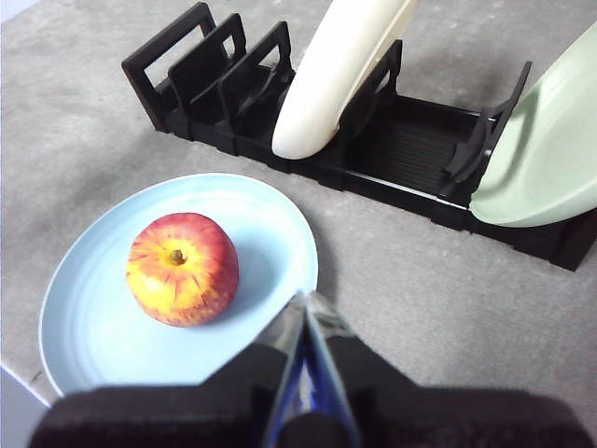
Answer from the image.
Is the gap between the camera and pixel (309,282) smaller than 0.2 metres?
No

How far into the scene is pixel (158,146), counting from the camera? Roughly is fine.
43 centimetres

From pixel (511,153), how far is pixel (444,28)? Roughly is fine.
22 centimetres

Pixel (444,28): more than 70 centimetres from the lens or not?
No

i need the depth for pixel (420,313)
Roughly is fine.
28 centimetres

